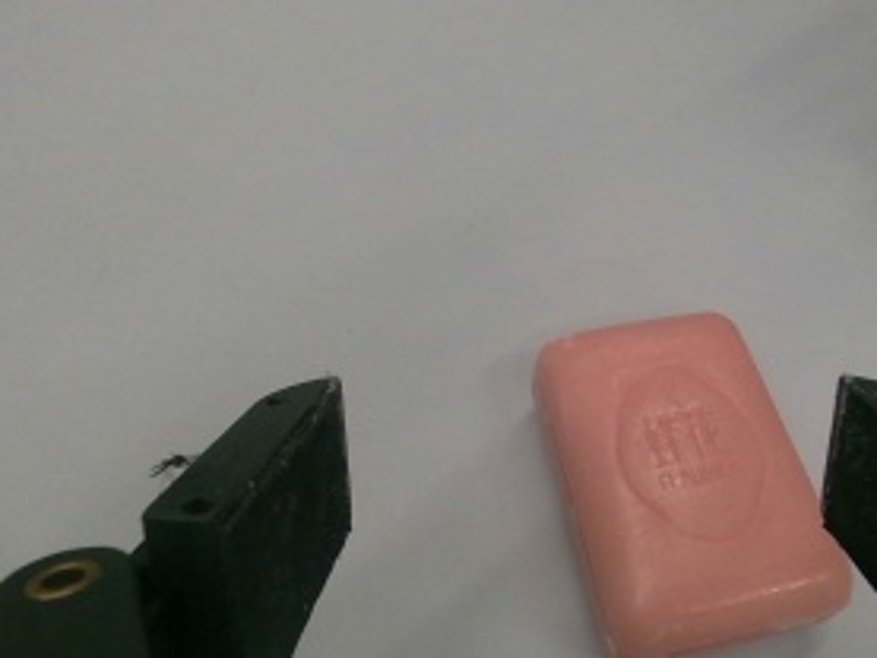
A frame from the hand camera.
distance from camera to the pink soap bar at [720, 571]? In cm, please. 14 cm
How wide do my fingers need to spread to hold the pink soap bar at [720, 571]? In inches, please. 2 in
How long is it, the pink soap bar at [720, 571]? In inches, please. 3 in
